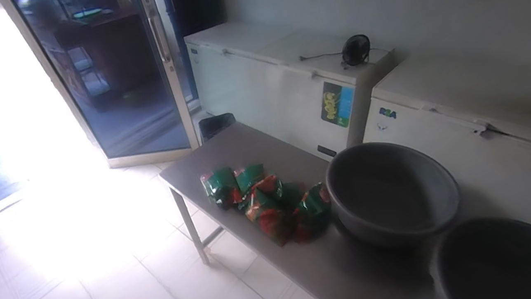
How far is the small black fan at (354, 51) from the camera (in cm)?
170.8
